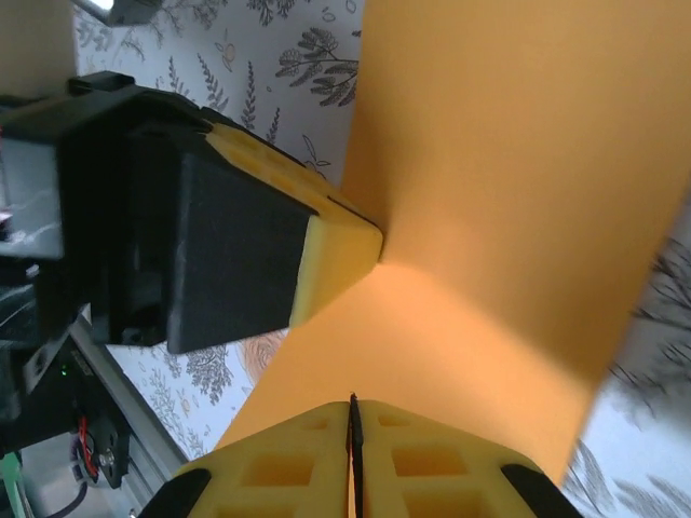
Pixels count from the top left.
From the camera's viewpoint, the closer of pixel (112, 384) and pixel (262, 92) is pixel (262, 92).
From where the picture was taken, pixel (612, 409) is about 10.3 cm away.
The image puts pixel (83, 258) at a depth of 10.0 cm.
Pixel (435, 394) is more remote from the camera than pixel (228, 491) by 8.0 cm.
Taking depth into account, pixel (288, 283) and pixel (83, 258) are 5.0 cm apart.
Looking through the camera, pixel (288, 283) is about 11.5 cm away.
